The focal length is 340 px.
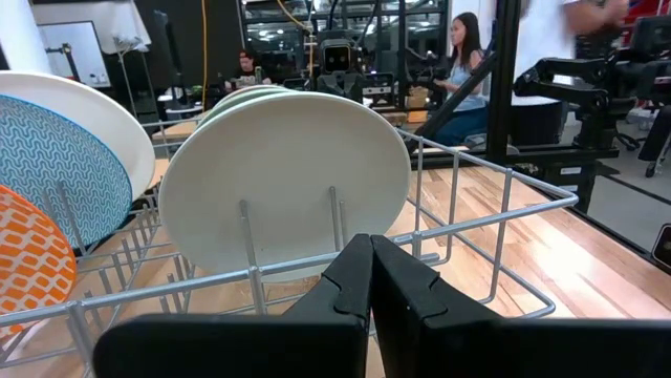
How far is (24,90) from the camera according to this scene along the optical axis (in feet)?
1.36

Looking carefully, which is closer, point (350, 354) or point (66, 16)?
point (350, 354)

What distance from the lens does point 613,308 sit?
34.9 centimetres

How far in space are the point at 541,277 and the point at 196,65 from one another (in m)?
4.34

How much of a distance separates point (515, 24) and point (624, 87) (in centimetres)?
32.5

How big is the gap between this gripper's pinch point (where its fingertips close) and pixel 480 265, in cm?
36.1

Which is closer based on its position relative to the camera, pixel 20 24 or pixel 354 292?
pixel 354 292

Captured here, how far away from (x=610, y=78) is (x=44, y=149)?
1.05 meters

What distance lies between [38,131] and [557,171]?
0.98 meters

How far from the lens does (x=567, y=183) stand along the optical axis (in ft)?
2.77

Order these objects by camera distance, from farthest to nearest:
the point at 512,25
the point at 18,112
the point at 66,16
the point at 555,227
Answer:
the point at 66,16
the point at 512,25
the point at 555,227
the point at 18,112

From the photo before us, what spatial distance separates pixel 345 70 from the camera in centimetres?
55.5

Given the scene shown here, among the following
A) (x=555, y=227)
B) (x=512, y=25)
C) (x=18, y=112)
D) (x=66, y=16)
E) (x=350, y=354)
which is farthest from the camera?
(x=66, y=16)

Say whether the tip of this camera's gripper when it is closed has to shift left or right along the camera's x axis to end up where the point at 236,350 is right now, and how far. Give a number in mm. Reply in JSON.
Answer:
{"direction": "left", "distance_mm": 21}

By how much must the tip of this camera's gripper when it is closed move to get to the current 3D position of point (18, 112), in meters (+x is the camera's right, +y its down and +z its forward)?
(-0.342, -0.101, 0.238)

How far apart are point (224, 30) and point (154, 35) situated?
829 millimetres

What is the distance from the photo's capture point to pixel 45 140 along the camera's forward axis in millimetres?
367

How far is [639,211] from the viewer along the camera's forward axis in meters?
1.93

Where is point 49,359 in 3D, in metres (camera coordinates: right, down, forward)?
(-0.273, 0.158, 0.318)

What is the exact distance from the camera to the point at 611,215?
189.9 cm

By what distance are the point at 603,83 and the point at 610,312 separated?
0.67 m

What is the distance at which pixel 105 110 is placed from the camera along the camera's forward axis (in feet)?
1.57

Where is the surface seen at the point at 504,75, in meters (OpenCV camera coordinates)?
(0.348, -0.245, 0.706)

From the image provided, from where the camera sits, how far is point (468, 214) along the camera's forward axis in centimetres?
56.5

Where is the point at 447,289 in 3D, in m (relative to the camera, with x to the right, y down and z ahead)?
(0.022, 0.020, 0.069)

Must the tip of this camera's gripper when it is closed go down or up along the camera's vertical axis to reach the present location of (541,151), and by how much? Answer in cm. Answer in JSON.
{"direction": "up", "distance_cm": 11.8}

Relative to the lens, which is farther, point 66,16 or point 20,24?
point 66,16
